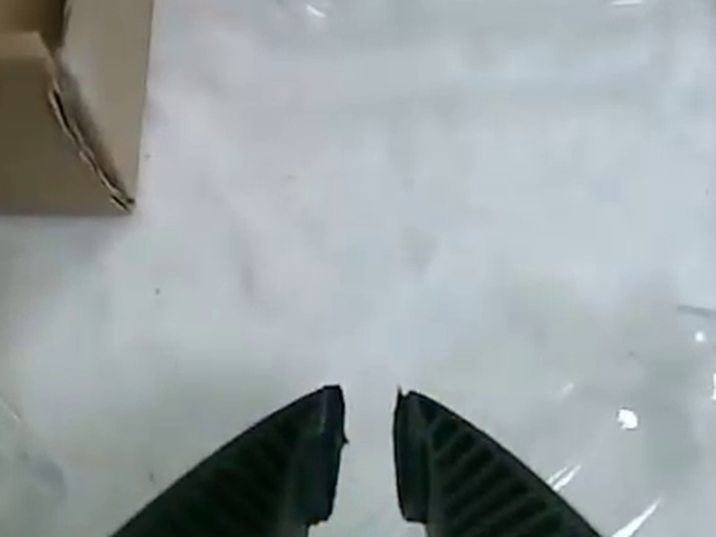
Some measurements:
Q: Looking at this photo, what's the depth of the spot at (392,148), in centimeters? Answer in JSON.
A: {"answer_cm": 22.3}
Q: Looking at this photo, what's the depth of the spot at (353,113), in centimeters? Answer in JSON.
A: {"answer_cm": 22.7}
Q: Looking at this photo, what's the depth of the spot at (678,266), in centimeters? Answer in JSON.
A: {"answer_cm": 21.4}
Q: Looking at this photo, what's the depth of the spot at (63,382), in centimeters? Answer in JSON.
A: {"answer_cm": 19.2}
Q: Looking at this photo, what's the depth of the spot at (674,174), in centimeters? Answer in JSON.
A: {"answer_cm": 22.5}
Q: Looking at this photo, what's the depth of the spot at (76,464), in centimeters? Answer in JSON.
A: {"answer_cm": 18.7}
